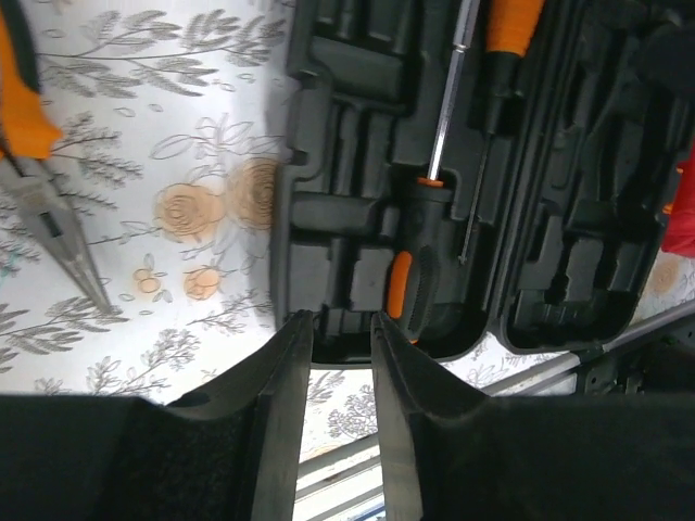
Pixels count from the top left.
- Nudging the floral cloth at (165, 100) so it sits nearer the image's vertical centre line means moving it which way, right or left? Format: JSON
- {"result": "right"}
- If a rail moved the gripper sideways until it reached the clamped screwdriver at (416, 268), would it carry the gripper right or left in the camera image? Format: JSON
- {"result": "right"}
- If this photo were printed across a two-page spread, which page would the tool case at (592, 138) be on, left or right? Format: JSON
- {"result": "right"}
